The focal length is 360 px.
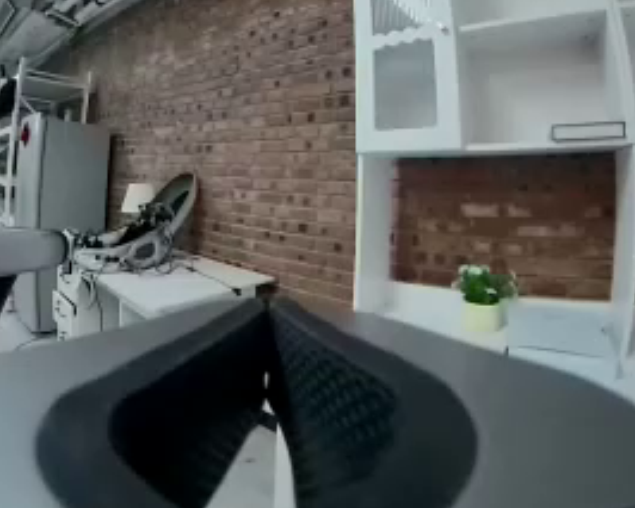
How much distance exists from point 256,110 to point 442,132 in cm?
100.1

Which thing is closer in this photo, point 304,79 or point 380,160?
point 380,160

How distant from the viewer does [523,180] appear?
107.2cm

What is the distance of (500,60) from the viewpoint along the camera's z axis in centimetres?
96.4

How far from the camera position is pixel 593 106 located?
2.840 ft

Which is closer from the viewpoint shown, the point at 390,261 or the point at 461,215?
the point at 461,215

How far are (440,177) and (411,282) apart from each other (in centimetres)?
38.3

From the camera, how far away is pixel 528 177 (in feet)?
3.482

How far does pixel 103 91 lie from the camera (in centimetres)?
237.7

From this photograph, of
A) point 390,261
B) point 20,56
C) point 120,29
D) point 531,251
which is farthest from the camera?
point 20,56

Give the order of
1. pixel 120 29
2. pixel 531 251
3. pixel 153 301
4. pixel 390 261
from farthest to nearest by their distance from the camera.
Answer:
pixel 120 29
pixel 390 261
pixel 153 301
pixel 531 251

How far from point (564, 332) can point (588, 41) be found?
2.609 ft

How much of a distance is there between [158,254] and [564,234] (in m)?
1.566

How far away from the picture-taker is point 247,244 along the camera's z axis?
5.674 ft

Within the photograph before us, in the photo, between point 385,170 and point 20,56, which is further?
point 20,56

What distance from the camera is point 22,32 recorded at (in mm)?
2442

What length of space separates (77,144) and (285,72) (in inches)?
63.41

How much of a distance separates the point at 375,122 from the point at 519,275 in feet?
2.198

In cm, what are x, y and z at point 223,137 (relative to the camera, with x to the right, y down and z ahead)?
(-47.7, -57.5, 171.9)

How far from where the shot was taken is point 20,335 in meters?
2.080

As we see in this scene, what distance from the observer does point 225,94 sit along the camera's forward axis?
1668mm

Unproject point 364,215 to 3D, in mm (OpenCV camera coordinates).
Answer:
(137, -108, 1076)

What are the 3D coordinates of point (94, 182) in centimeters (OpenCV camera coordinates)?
(-155.4, -41.6, 222.1)
